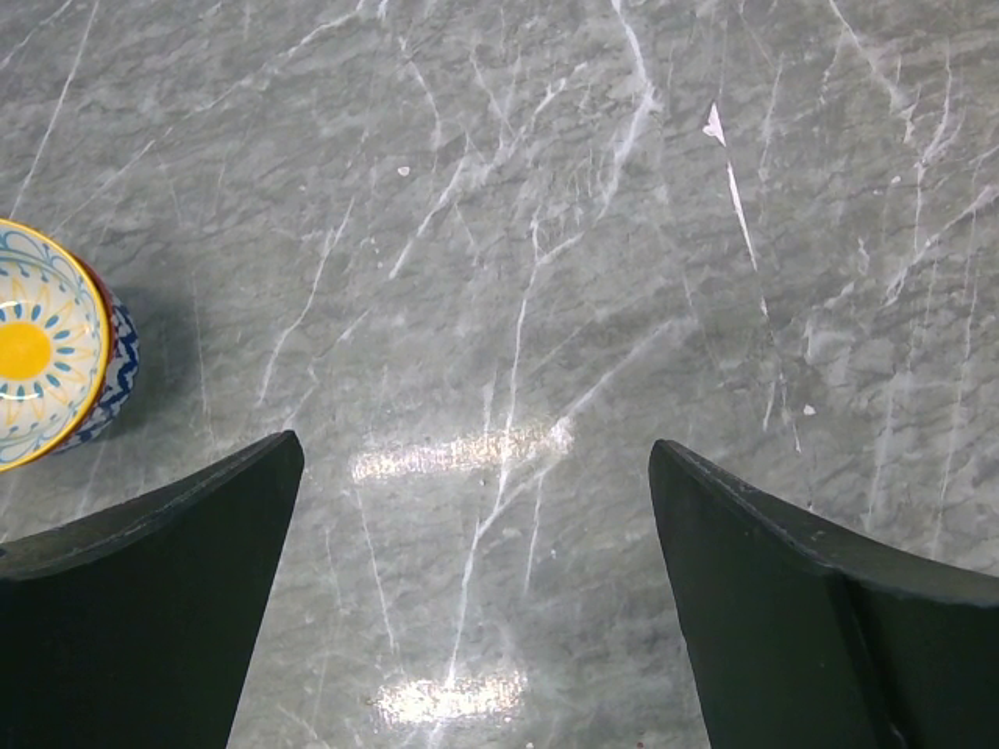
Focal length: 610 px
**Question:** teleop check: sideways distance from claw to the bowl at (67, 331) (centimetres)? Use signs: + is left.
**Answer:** +22.7

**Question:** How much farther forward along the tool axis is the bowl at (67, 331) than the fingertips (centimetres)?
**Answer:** 14.2

